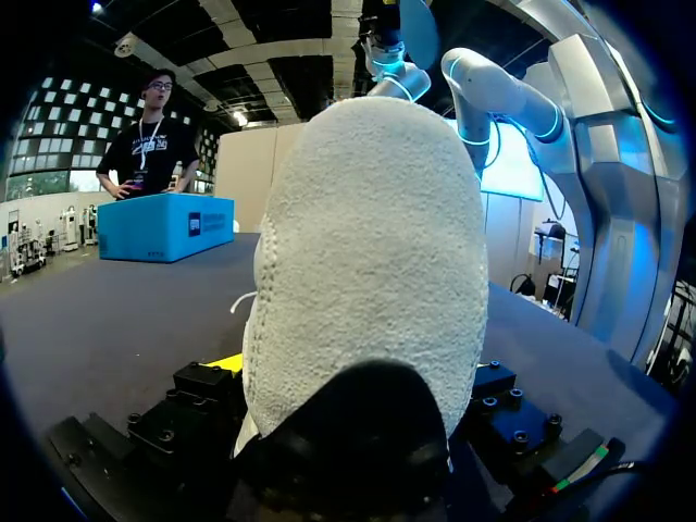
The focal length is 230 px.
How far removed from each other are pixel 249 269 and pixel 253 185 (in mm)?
2311

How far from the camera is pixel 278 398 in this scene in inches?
1.82

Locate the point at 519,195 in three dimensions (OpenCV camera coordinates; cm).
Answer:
(137.7, -56.5, 138.4)

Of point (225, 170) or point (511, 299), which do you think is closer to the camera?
point (511, 299)

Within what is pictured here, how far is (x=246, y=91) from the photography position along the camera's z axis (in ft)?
13.057

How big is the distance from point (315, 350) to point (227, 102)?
6672 millimetres

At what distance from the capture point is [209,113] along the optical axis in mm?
4442

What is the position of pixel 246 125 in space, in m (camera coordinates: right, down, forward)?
(-2.658, -3.749, 4.877)

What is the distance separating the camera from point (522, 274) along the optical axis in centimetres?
210.2

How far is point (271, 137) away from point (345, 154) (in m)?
2.687

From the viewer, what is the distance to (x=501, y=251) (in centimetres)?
216.3

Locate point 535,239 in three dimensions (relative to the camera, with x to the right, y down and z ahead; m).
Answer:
(2.402, -0.336, 2.171)

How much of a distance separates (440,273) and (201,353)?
0.165 meters

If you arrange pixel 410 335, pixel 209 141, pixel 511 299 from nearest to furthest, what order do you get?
pixel 410 335 → pixel 511 299 → pixel 209 141

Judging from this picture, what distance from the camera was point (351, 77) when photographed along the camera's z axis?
362.2cm

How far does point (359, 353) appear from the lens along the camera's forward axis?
1.81 inches

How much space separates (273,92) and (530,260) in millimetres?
5907

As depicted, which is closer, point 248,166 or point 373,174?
point 373,174

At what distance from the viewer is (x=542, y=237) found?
2.049 meters

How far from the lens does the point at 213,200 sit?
1.747 ft

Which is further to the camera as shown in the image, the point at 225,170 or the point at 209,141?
the point at 209,141

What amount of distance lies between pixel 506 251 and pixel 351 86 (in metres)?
4.491

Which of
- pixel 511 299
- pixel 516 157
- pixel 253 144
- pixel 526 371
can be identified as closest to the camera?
pixel 526 371
